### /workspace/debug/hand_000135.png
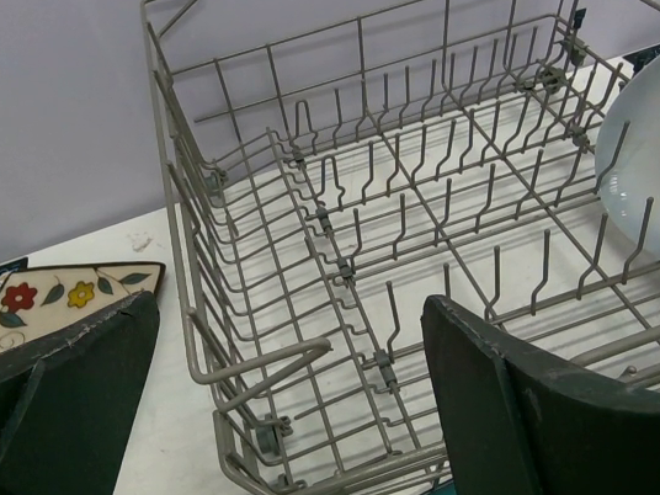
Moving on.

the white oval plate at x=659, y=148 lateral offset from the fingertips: Right 33 cm.
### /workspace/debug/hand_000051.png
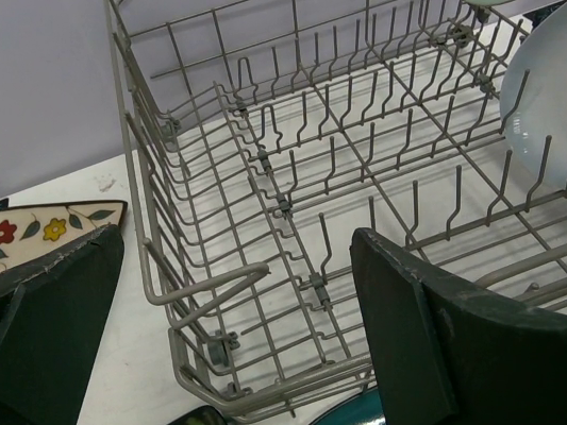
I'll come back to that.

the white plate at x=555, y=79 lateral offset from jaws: Right 32 cm.
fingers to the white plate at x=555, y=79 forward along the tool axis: 28 cm.
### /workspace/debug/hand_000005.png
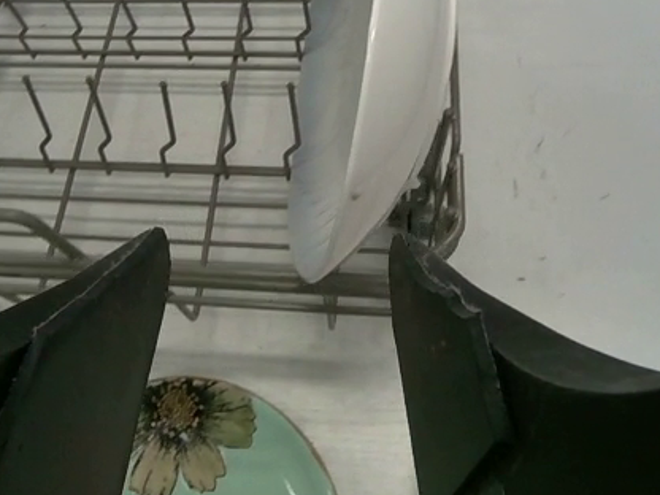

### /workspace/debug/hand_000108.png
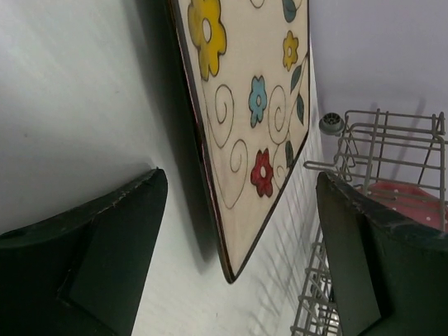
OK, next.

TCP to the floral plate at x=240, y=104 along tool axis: 7 cm.
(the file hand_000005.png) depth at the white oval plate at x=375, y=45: 16 cm.
